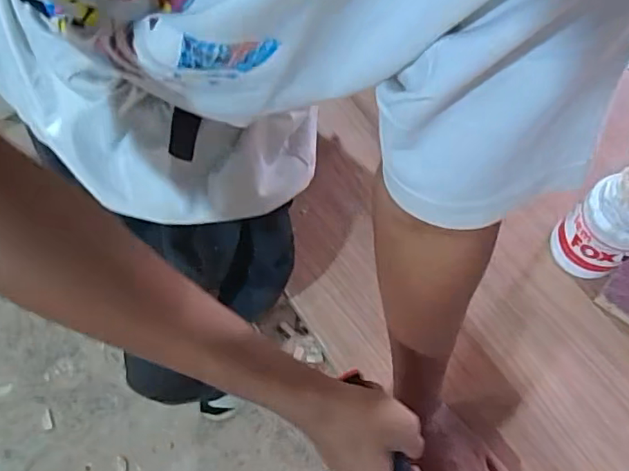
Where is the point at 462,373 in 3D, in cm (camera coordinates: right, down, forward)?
(15.7, 14.8, 57.1)

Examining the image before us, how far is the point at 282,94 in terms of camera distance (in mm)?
324

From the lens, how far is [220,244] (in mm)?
511

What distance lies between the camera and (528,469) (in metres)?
0.548

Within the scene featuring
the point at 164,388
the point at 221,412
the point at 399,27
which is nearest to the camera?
the point at 399,27

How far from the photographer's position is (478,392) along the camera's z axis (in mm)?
567

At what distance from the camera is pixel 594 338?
605 millimetres

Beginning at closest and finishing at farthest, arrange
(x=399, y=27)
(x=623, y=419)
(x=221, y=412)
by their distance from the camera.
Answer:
(x=399, y=27) → (x=623, y=419) → (x=221, y=412)

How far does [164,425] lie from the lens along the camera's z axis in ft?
4.113

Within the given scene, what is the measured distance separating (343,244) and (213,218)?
0.690 feet

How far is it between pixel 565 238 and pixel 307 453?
831mm

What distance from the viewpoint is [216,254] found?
1.671ft

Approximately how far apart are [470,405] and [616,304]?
0.684ft

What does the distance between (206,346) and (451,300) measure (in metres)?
0.182

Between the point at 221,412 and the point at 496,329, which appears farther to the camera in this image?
the point at 221,412

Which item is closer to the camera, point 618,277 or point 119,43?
point 119,43

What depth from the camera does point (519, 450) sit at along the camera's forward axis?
0.554 m

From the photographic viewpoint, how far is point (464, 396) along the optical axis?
55.8 cm

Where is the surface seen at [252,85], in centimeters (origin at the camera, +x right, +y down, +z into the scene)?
(-3.6, -8.5, 31.5)

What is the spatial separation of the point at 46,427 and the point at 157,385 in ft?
2.079

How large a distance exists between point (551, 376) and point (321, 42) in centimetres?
48.4

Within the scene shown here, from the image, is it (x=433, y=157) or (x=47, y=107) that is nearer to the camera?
(x=433, y=157)

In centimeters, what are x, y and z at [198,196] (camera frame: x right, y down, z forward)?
(-10.2, -3.3, 47.0)
